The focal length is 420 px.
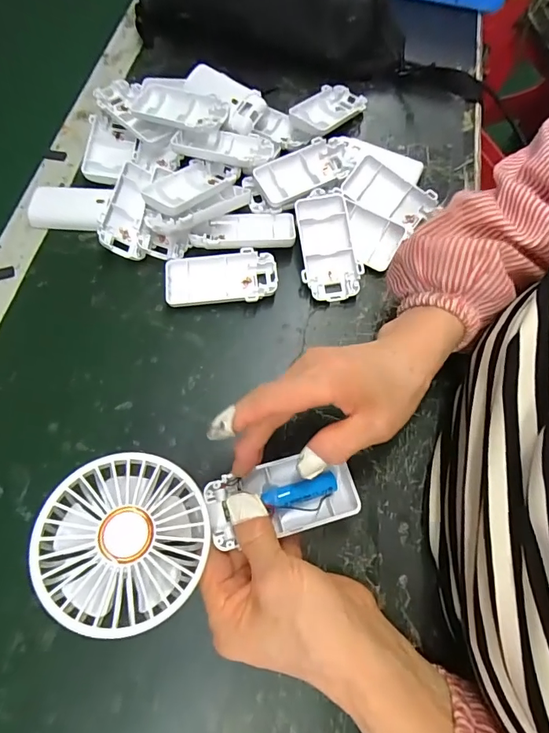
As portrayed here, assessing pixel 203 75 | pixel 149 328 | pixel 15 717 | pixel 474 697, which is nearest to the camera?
pixel 474 697

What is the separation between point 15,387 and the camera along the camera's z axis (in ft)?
1.090

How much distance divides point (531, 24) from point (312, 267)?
1.110 metres

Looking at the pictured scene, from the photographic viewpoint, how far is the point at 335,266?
1.215 feet

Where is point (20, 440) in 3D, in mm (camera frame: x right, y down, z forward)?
(-192, 56, 316)

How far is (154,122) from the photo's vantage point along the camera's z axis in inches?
15.96

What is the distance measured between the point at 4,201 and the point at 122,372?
131.5cm

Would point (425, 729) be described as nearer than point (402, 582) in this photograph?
Yes

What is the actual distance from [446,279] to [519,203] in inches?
3.11

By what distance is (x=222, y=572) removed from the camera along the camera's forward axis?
9.51 inches

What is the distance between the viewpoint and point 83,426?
32.2cm

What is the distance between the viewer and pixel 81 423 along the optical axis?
32.3cm

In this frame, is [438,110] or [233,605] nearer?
[233,605]

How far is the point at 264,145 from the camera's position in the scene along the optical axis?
410mm

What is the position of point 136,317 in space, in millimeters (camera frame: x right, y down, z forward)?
(-118, -43, 358)

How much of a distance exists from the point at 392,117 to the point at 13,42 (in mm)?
994

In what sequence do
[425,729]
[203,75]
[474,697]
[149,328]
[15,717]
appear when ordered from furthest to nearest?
[203,75] → [149,328] → [15,717] → [474,697] → [425,729]

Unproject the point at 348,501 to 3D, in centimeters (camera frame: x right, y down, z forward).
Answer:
(4.7, 8.6, 27.1)

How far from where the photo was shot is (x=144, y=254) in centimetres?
36.9

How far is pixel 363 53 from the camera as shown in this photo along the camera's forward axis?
0.463m

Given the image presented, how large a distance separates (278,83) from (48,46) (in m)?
0.826

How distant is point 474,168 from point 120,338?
1.275 feet

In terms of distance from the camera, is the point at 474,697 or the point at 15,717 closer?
the point at 474,697
